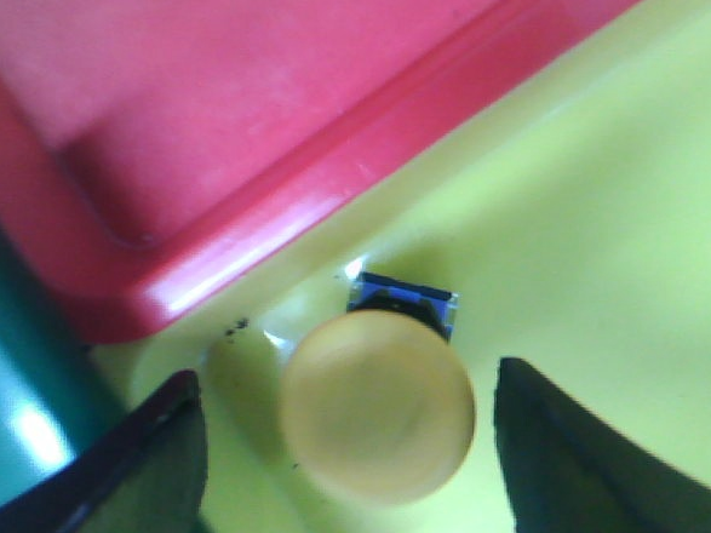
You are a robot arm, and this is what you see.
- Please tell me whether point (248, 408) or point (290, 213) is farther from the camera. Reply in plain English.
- Of point (248, 408) and point (290, 213), the one with the larger depth is point (248, 408).
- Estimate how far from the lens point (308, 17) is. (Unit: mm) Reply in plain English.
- Looking through the camera, point (308, 17) is about 175 millimeters away.
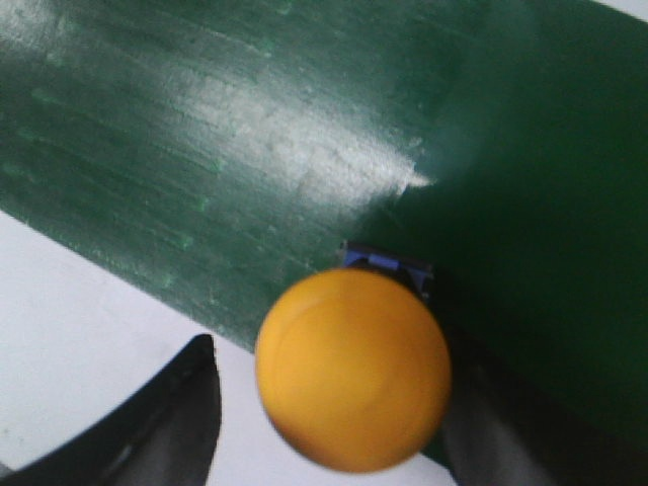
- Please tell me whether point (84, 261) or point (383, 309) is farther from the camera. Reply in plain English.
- Of point (84, 261) and point (383, 309), the one with the larger depth is point (84, 261).
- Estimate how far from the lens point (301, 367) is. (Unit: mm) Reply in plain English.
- Looking through the camera, point (301, 367) is about 96 millimeters away.
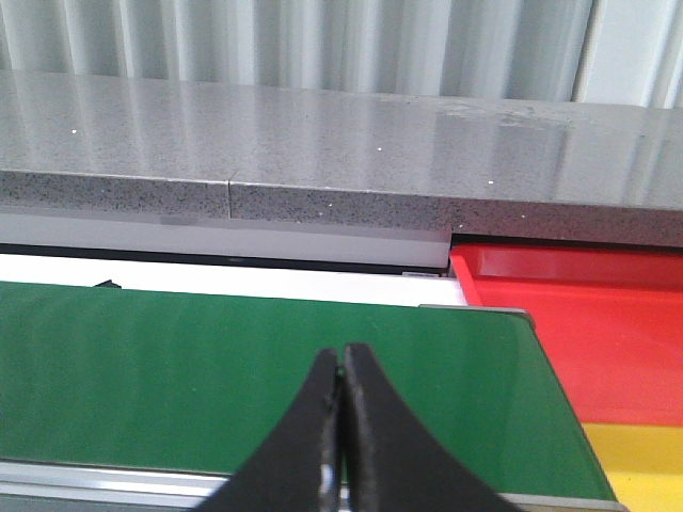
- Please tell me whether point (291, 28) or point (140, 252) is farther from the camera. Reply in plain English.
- Of point (291, 28) and point (140, 252), the one with the larger depth is point (291, 28).
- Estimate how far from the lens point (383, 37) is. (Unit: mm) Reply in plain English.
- Looking through the camera, point (383, 37) is about 1044 millimeters away.
